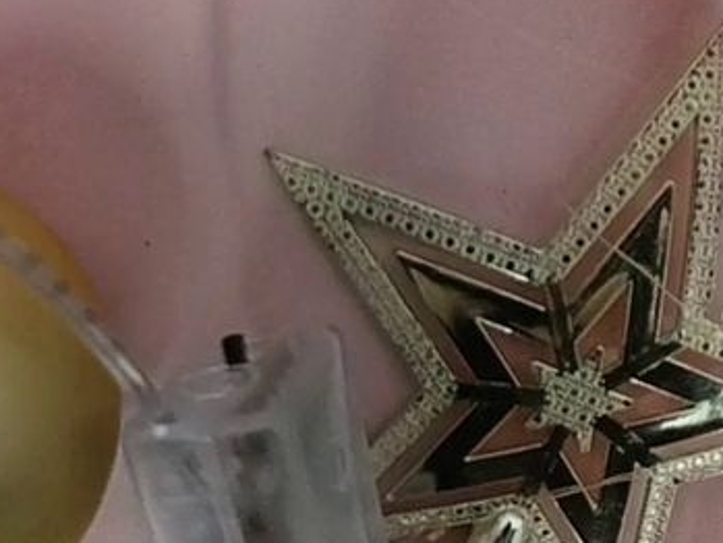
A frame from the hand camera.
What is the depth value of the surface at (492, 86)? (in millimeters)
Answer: It's about 84 mm away.
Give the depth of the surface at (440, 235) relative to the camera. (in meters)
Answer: The camera is 0.089 m from the surface at (440, 235).
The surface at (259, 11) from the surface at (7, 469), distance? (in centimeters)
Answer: Approximately 6.1 cm.
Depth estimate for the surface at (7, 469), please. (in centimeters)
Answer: About 6.4 cm from the camera.
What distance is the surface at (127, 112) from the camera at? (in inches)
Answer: Somewhere near 3.5 in.
